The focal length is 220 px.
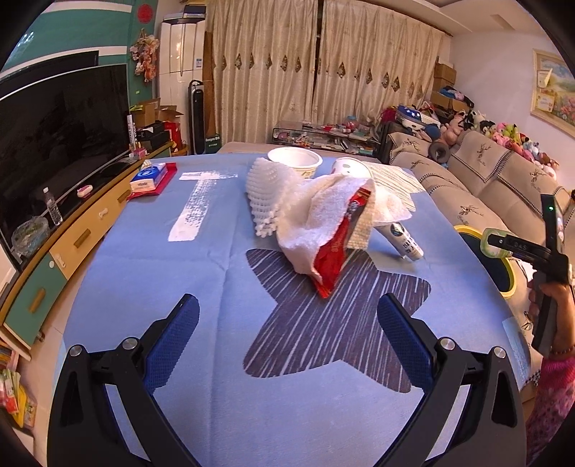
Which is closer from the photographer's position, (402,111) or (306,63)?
(402,111)

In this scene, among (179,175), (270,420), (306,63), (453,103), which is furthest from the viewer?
(306,63)

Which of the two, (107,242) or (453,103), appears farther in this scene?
(453,103)

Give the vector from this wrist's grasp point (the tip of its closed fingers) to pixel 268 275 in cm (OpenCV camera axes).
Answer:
(-1.8, 0.6, 9.9)

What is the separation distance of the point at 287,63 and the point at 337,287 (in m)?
2.832

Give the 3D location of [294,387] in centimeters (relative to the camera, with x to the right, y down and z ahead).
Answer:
(0.7, 11.6, 14.2)

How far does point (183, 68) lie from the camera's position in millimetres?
1678

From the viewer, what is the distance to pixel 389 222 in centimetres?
22.8

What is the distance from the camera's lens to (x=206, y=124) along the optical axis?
225.0 cm

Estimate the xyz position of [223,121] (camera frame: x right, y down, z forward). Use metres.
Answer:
(-0.795, -1.486, 2.484)

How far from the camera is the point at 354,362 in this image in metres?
0.160

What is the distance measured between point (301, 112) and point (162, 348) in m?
2.953

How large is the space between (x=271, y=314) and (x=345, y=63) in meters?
2.934

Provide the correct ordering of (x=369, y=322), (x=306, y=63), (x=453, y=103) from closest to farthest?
(x=369, y=322) < (x=453, y=103) < (x=306, y=63)

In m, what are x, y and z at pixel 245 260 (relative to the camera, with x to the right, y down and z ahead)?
(-0.045, 0.027, 0.243)

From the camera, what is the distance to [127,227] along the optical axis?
0.880 feet

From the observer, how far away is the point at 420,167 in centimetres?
147.5

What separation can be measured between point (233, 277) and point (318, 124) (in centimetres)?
281.9

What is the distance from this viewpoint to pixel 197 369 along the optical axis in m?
0.144

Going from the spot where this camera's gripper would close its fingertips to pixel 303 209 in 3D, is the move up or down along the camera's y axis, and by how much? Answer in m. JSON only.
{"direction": "up", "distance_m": 0.066}

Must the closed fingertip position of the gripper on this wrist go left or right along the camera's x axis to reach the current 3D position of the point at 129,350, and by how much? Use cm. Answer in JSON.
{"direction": "left", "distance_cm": 5.5}

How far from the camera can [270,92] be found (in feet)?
7.525

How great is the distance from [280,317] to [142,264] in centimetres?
17.1

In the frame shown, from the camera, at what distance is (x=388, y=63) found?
185.1 centimetres

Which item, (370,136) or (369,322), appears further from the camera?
(370,136)

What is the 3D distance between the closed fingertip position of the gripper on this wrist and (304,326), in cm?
7.4

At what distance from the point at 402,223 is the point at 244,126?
8.855 feet
